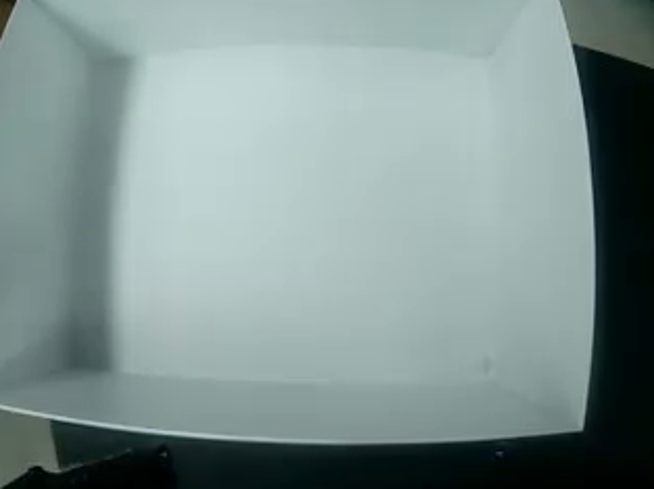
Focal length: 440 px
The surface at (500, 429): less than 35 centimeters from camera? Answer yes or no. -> Yes
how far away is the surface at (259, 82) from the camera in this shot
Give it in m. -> 0.362 meters
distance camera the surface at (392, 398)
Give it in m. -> 0.288 meters
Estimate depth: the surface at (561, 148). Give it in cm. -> 23.7 centimeters
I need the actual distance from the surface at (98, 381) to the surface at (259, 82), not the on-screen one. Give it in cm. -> 27.8 centimeters
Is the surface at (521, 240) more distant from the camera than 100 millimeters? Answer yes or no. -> Yes
